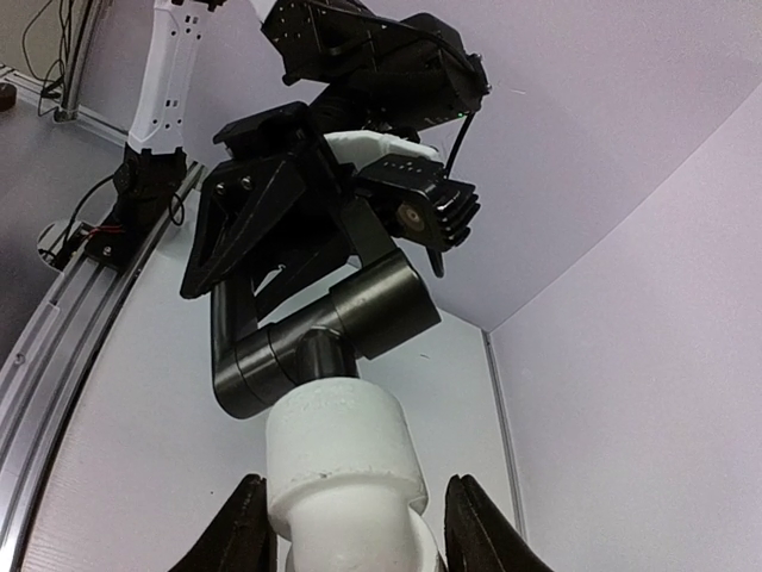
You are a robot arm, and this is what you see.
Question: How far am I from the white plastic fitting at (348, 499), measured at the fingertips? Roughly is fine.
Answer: The gap is 2 cm.

